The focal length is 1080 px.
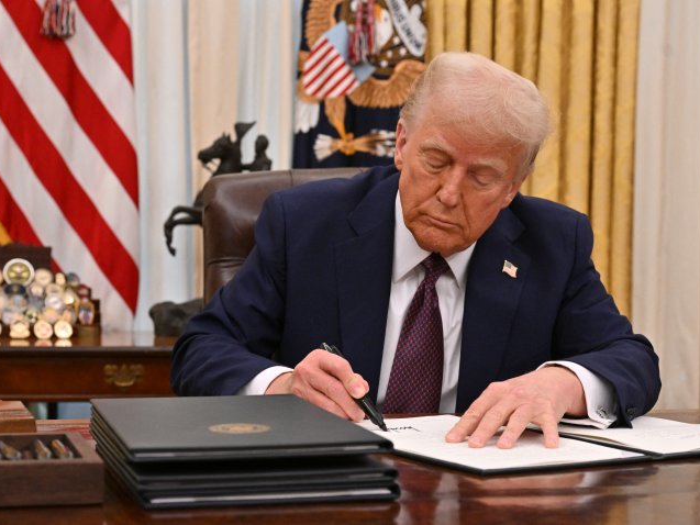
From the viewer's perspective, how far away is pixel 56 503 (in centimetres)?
102

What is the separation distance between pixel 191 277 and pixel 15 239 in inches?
27.1

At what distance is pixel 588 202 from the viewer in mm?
4396

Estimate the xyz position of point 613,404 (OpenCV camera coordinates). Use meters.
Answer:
(0.44, 0.24, 1.81)

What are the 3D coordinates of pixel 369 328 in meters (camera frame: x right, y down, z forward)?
(0.04, 0.13, 2.13)

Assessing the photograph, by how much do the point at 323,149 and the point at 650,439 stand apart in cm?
286

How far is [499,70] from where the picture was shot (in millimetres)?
2012

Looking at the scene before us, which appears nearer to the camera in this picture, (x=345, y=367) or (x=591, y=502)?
(x=591, y=502)

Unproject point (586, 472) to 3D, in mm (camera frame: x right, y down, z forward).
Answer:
(290, 258, 1333)

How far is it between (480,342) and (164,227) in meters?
2.12

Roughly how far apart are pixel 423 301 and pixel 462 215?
20cm

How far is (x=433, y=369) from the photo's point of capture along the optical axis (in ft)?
6.92

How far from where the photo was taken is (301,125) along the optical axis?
4.30m

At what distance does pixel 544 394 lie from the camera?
5.31ft

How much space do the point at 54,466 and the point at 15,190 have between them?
10.5 ft

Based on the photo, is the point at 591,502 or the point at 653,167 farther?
the point at 653,167

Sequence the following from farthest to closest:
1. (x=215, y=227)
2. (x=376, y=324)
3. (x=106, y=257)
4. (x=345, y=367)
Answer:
(x=106, y=257) → (x=215, y=227) → (x=376, y=324) → (x=345, y=367)

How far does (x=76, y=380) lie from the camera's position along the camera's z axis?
11.0 feet

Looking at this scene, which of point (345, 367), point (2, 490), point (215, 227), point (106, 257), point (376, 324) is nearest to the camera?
point (2, 490)

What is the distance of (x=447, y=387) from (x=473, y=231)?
1.04 ft

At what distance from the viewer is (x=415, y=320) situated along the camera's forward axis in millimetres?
2129

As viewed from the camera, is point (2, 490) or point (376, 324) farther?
point (376, 324)

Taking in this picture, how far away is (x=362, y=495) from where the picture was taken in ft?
3.63
